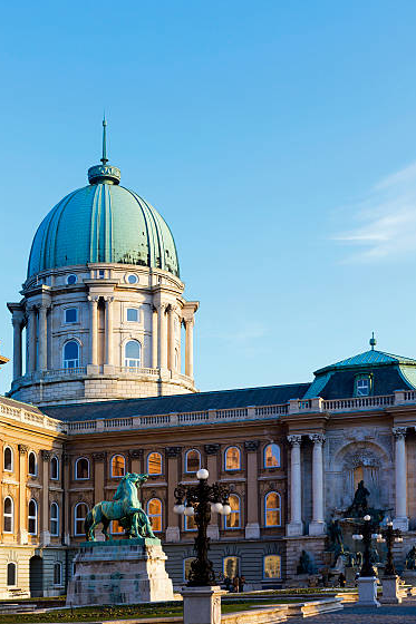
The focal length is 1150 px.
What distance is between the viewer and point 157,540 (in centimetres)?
5391

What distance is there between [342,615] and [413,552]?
35.4m

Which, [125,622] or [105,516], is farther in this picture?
[105,516]

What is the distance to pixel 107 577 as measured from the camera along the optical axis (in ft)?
172

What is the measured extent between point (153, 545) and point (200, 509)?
67.4 feet

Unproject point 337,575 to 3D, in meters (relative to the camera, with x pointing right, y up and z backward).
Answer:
(8.61, -17.55, -76.12)

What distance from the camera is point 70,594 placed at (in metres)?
52.6

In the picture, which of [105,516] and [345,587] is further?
[345,587]

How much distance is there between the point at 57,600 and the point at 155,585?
330 inches

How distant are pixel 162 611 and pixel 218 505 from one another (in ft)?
23.2

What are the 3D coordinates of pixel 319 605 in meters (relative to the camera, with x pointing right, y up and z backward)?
(4.45, -11.73, -45.68)

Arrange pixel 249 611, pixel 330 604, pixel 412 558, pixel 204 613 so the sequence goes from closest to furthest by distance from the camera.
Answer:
pixel 204 613 < pixel 249 611 < pixel 330 604 < pixel 412 558

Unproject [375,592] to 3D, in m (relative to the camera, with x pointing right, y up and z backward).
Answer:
(7.28, -12.22, -49.82)

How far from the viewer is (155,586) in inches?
2045

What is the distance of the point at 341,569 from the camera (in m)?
76.7

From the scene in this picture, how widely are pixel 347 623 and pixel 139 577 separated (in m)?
16.4

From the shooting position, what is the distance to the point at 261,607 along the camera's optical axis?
41.4 meters

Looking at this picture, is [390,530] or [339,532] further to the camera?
[339,532]

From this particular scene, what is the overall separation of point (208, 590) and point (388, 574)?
2555cm

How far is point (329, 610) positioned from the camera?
154 ft

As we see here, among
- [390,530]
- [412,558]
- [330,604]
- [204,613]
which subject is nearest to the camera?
[204,613]

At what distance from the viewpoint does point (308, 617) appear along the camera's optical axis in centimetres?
4216

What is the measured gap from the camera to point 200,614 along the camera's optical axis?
31337mm
